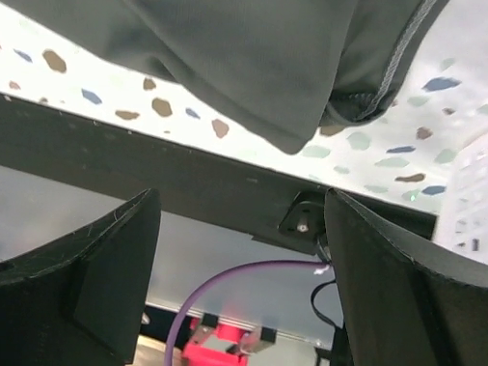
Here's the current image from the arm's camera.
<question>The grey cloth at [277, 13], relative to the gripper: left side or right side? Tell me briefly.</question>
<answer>My answer: right.</answer>
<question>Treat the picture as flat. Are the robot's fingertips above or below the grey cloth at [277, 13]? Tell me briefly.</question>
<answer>In the picture, the robot's fingertips are below the grey cloth at [277, 13].</answer>
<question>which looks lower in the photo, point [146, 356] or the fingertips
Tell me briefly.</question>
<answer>Point [146, 356] is lower in the photo.</answer>
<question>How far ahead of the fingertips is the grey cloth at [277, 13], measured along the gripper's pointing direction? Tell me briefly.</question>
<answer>Around 6.6 cm to go.</answer>
